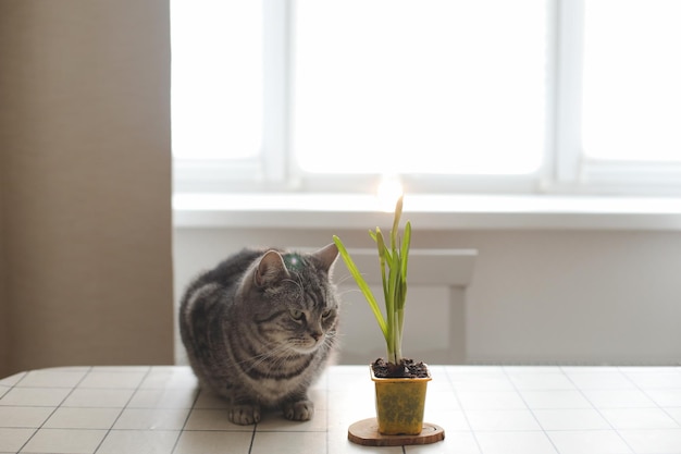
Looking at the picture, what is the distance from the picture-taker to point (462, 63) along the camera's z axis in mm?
2676

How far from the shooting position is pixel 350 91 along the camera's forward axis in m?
2.68

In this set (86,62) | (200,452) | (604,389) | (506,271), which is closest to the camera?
(200,452)

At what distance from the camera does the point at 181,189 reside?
2639 millimetres

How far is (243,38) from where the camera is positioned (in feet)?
8.62

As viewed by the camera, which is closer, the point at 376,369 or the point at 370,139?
the point at 376,369

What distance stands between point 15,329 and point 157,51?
29.6 inches

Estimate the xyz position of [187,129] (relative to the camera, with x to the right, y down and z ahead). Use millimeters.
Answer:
(-484, -310, 2660)

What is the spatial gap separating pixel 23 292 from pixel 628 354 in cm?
164

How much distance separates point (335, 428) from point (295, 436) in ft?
0.21

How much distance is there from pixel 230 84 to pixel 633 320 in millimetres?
1399

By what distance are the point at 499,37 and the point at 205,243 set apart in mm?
1150

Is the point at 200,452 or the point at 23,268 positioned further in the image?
the point at 23,268

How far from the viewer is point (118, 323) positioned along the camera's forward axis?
6.64 ft

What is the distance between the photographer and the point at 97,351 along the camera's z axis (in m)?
2.04

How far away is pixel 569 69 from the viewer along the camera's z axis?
2.64 metres

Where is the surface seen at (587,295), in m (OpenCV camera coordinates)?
(0.70, 0.19, 2.36)

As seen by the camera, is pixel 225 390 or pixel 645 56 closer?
pixel 225 390

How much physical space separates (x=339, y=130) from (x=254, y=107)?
0.92 feet

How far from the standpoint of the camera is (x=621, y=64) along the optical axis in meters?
2.67

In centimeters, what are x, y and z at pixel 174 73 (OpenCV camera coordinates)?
(-52, -48, 263)

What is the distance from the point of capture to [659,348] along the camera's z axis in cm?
239

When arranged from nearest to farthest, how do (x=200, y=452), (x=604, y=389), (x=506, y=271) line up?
1. (x=200, y=452)
2. (x=604, y=389)
3. (x=506, y=271)
